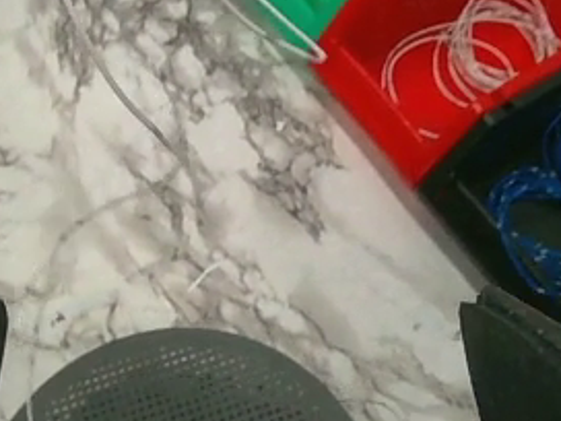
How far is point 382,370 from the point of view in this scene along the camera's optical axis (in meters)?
0.48

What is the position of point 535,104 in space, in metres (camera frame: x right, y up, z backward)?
(0.151, 0.063, -0.482)

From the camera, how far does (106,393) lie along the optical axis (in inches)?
16.14

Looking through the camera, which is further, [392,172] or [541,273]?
[392,172]

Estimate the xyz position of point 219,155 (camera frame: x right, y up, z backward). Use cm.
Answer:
(-4.2, 3.7, -55.2)

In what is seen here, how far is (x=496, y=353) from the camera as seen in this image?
12.9cm

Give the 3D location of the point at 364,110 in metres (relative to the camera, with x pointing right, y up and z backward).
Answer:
(0.054, 0.065, -0.530)

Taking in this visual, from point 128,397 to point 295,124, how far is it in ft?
0.77

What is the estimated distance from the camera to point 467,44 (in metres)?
0.58

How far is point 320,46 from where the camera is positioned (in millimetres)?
543

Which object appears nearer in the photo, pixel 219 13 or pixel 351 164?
pixel 351 164

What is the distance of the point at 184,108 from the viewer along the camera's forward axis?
0.57m

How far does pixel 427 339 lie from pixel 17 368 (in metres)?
0.25

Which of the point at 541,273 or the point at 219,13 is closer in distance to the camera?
the point at 541,273

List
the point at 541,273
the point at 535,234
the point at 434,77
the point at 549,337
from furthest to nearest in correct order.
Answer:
the point at 434,77 → the point at 535,234 → the point at 541,273 → the point at 549,337

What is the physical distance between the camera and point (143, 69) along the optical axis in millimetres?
586

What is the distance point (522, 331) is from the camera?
0.12 m

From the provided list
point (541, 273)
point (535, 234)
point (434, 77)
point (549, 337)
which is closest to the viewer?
point (549, 337)

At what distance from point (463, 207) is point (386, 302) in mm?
75

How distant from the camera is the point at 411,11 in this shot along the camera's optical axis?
0.56 meters

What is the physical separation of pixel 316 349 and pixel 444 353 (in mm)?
76

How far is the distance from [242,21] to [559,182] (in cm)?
25.5

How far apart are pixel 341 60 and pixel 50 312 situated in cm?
24.7
